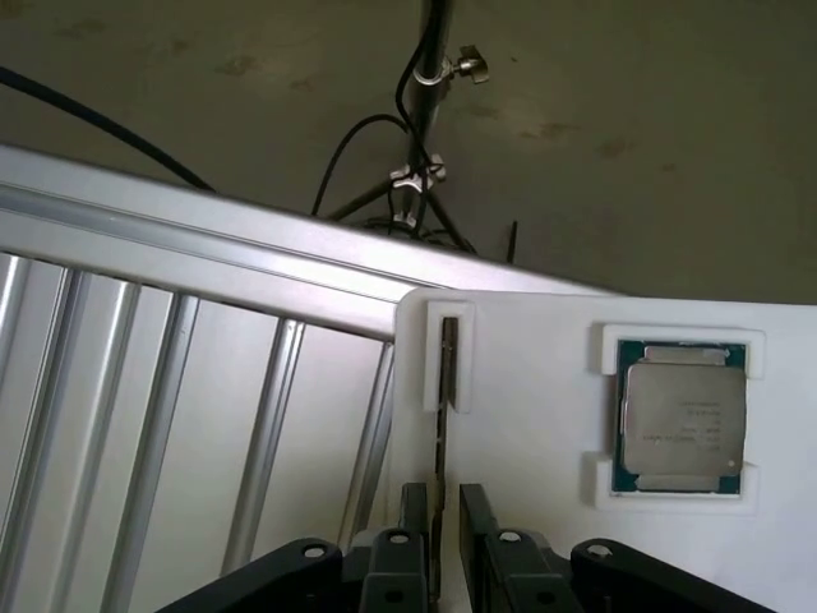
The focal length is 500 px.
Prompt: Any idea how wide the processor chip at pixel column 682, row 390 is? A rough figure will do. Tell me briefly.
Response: About 4 centimeters.

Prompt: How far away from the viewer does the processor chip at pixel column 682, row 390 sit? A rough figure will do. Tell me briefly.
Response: Estimated at 17 centimeters.

